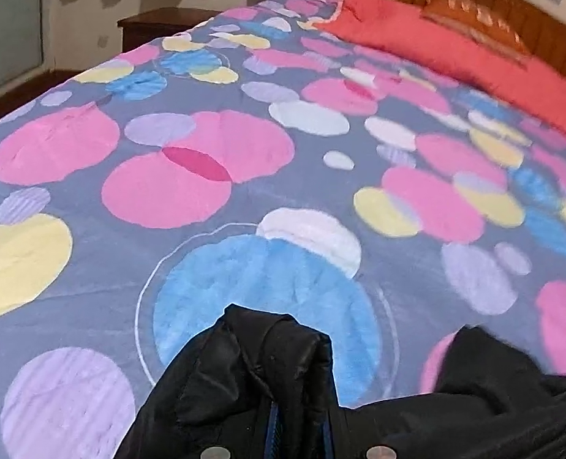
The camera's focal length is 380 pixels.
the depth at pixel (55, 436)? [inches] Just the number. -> 5.5
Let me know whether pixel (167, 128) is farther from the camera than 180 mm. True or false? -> true
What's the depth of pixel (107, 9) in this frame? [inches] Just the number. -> 60.2
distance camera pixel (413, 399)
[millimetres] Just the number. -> 169
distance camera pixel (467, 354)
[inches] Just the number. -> 8.2
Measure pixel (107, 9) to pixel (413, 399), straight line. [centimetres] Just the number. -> 207.3
